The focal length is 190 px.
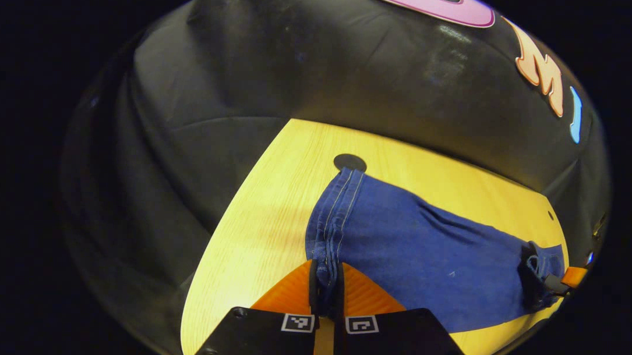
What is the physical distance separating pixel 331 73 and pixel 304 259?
333 mm

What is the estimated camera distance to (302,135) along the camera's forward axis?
0.351m

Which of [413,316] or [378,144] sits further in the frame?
[378,144]

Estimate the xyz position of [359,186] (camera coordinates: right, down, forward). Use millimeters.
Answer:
(54, 13, 231)

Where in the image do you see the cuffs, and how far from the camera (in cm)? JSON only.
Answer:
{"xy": [332, 234], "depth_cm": 17.2}

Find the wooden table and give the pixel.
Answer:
[250,222]

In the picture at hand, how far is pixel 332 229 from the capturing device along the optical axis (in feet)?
0.581

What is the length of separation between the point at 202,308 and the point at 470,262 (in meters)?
0.300

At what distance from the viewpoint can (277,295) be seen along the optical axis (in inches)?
3.25

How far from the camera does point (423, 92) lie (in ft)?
0.879

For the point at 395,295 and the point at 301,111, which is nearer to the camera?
the point at 395,295

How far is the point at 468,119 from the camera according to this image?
0.258m

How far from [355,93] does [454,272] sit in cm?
35.7

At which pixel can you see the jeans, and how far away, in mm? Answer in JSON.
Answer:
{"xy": [425, 257], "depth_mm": 154}

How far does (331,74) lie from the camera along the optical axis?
11.51 inches

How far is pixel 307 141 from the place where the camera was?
335 mm

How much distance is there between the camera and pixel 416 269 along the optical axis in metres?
0.142

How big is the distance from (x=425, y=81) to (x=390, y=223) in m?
0.288

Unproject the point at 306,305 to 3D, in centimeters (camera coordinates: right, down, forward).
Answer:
(-0.7, 7.4, 7.4)

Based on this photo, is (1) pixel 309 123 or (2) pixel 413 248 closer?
(2) pixel 413 248
